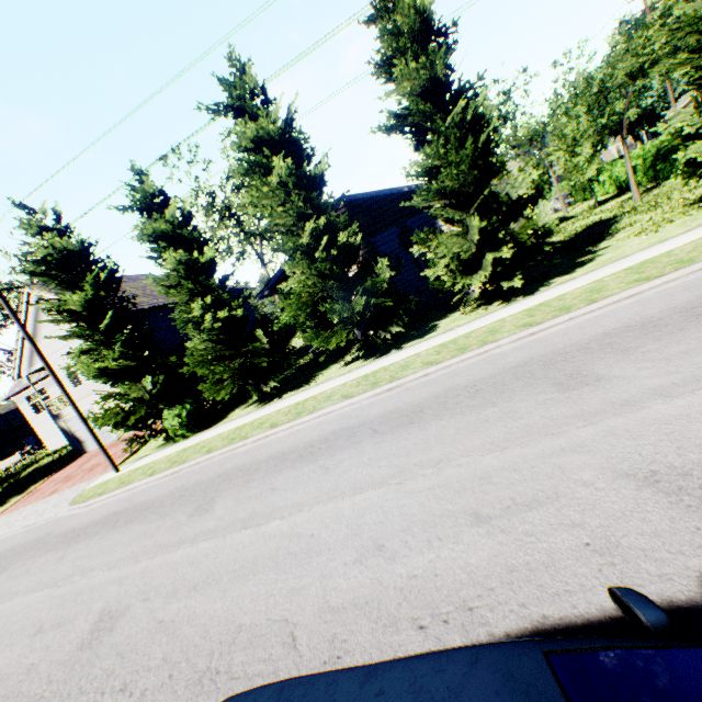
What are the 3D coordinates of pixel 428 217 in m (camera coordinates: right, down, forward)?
(3.55, -6.12, 16.11)

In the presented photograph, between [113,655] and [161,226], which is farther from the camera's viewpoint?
[161,226]

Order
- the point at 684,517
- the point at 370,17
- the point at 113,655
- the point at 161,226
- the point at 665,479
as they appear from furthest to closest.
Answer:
the point at 161,226 > the point at 370,17 > the point at 113,655 > the point at 665,479 > the point at 684,517

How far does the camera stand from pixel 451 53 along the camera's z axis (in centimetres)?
1134

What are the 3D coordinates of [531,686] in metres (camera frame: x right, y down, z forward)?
(0.62, 1.16, 1.21)

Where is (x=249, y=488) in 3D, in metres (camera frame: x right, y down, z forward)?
(-2.25, 3.06, 7.80)

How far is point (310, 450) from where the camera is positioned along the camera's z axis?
8.23 meters

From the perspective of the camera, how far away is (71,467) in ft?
75.8

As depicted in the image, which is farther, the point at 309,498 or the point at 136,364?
the point at 136,364

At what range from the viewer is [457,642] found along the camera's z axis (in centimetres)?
295

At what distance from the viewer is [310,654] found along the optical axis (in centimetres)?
346

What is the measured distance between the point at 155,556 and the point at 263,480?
2.39 metres

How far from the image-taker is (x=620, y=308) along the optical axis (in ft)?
25.2

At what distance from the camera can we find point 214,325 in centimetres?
1389

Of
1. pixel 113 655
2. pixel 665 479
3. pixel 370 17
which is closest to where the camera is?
pixel 665 479

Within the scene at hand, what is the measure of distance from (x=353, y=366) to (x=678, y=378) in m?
10.5

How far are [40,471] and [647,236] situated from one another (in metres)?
37.1

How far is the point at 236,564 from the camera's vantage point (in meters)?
5.40

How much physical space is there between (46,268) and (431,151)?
647 inches

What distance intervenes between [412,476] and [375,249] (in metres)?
13.4

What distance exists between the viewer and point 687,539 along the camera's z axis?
2.88 metres

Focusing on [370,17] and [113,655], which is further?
[370,17]

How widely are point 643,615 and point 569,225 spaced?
27452mm
